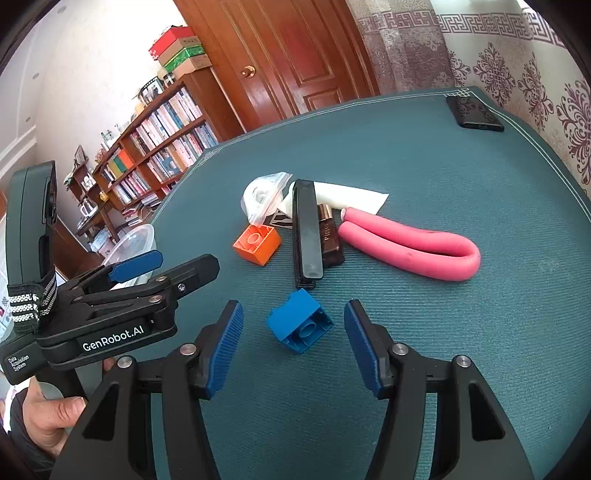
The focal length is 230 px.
Along the image's vertical axis, the blue block at 300,320 is displaced from the cream tube in this direction: down.
Judged by distance to the camera, the blue block at 300,320 versus the cream tube is closer.
